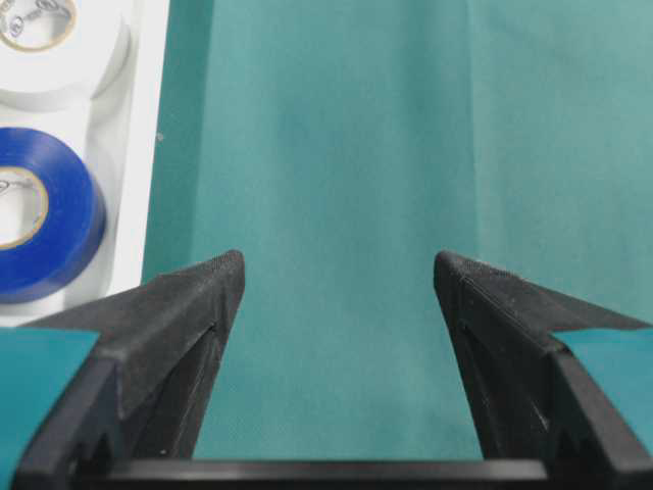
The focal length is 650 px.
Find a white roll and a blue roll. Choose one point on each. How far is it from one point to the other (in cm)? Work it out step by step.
White roll: pixel (64, 48), depth ≈ 29.3 cm
Blue roll: pixel (39, 264), depth ≈ 26.3 cm
Gap across the image ≈ 9.7 cm
Depth gap = 29.3 - 26.3 = 3.0 cm
Distance = √(gap across the image² + depth gap²) = √(9.7² + 3.0²) = 10.2 cm
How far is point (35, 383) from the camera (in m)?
0.09
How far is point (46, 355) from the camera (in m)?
0.09
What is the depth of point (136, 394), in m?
0.10
